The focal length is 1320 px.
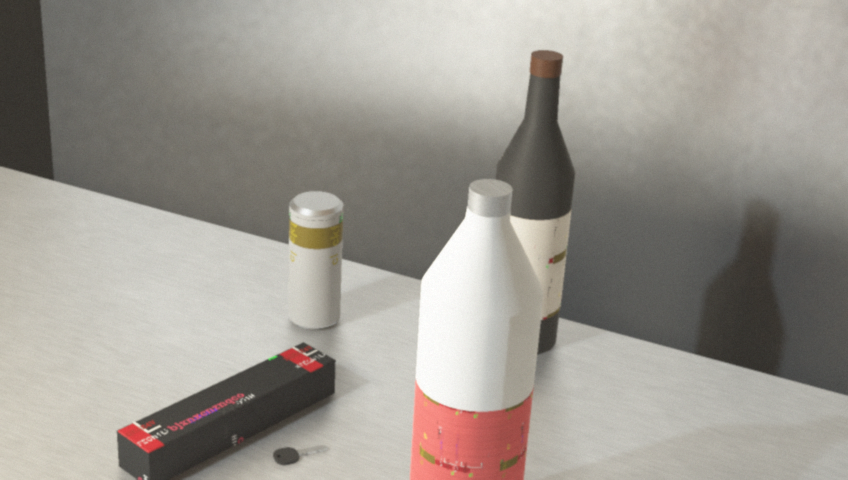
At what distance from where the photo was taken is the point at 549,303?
1.303 m

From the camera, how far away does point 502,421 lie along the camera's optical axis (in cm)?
95.8

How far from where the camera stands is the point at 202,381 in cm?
124.8

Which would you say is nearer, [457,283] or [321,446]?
[457,283]

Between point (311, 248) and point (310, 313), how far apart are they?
7.3 cm

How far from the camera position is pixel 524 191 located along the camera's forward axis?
124.4 centimetres

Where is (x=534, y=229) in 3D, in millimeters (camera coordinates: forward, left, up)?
(1259, -105, 10)

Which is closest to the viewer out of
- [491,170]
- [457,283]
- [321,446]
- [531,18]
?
[457,283]

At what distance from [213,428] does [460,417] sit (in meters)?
0.273

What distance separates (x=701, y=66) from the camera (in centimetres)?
149.0

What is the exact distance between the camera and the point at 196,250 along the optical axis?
58.59 inches

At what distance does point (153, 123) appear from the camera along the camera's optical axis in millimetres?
1865

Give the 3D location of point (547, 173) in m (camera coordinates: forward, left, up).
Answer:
(1.239, -0.116, 0.062)

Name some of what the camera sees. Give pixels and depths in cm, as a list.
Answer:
- bottle [477, 348]: 92.6 cm
- can [315, 259]: 130.5 cm

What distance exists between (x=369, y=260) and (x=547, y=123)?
1.986ft

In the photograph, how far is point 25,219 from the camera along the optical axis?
60.43 inches

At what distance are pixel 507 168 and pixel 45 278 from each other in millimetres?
519

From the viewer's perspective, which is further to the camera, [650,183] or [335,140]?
[335,140]
